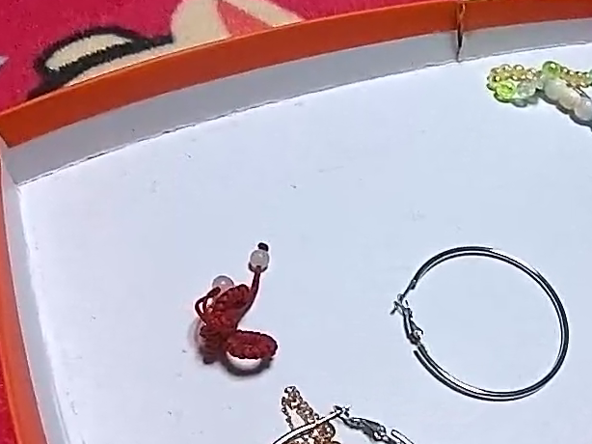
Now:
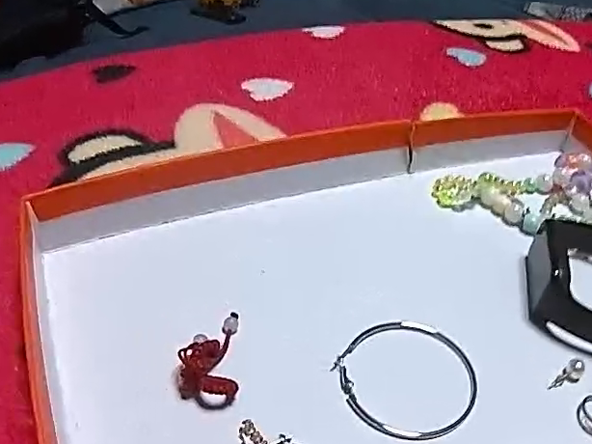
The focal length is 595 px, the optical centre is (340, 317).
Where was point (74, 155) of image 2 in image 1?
[53, 63]
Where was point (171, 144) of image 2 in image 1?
[167, 39]
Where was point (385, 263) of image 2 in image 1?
[443, 172]
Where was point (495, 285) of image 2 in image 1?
[572, 197]
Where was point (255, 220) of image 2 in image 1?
[278, 123]
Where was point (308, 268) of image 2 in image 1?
[350, 181]
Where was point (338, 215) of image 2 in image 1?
[380, 113]
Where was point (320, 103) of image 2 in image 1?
out of view
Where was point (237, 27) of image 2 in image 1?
out of view
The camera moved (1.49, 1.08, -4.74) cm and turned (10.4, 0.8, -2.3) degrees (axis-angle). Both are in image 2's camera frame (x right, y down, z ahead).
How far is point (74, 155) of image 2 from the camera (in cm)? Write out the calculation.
Same point in image 1: (53, 63)
Lens distortion: too large to triangulate
Estimated depth: about 29.4 cm
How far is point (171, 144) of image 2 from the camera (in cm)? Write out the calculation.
Same point in image 1: (167, 39)
Lens distortion: too large to triangulate
Estimated depth: about 30.4 cm
